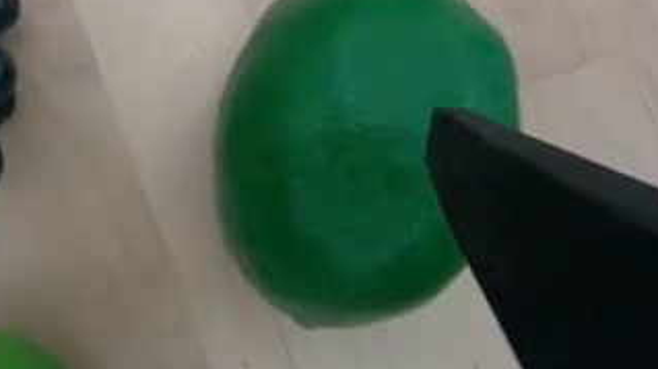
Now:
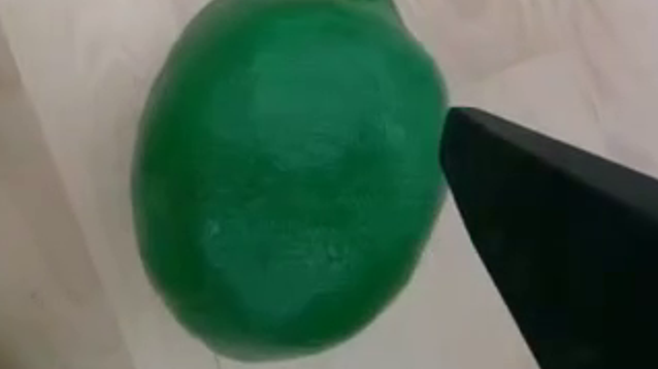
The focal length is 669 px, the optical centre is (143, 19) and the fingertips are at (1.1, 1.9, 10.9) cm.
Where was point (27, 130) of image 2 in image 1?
[104, 119]
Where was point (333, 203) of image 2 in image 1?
[410, 168]
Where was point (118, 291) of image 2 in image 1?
[190, 273]
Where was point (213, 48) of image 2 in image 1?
[299, 24]
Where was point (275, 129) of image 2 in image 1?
[359, 96]
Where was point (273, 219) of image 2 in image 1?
[357, 180]
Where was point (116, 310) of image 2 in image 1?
[187, 290]
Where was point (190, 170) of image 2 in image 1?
[278, 138]
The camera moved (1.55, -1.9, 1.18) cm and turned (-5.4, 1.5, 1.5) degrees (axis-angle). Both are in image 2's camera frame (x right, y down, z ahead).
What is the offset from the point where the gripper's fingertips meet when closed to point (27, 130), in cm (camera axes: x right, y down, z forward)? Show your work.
Same point in image 1: (104, 119)
Lens distortion: small
Corrected for the turn = (104, 119) rotated by (5.4, -1.5, -1.5) degrees = (89, 57)
Parallax in y = 57 − 130 = -73 px
Pixels from centre = 57 − 19 = 38 px
Depth = (focal length × move down − pixels from centre × move ahead) ÷ parallax = (669 × (-1.9) − 38 × 1.18) ÷ (-73) = (-1271.1 − 44.84) ÷ (-73) = -1315.94 ÷ (-73) = 18.0 cm
Right of the camera = (x − centre x) × depth ÷ focal length = (27 − 143) × 18.0 ÷ 669 = -3.1 cm
Down from the camera = (y − centre y) × depth ÷ focal length = (130 − 19) × 18.0 ÷ 669 = 3.0 cm
Offset = (right, down, depth) − fingertips = (-3.1, 3.0, 18.0) − (1.1, 1.9, 10.9) = (-4.2, 1.1, 7.1) cm
Would the fingertips close on that exact spot? no
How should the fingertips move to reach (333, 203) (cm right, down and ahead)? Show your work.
Same point in image 1: (410, 168)
Lens distortion: small
Corrected for the turn = (410, 168) rotated by (5.4, -1.5, -1.5) degrees = (389, 95)
Parallax in y = 95 − 203 = -108 px
Pixels from centre = 95 − 19 = 76 px
Depth = (focal length × move down − pixels from centre × move ahead) ÷ parallax = (669 × (-1.9) − 76 × 1.18) ÷ (-108) = (-1271.1 − 89.68) ÷ (-108) = -1360.78 ÷ (-108) = 12.6 cm
Right of the camera = (x − centre x) × depth ÷ focal length = (333 − 143) × 12.6 ÷ 669 = 3.6 cm
Down from the camera = (y − centre y) × depth ÷ focal length = (203 − 19) × 12.6 ÷ 669 = 3.5 cm
Offset = (right, down, depth) − fingertips = (3.6, 3.5, 12.6) − (1.1, 1.9, 10.9) = (2.5, 1.6, 1.7) cm
Would the fingertips close on that exact spot? no
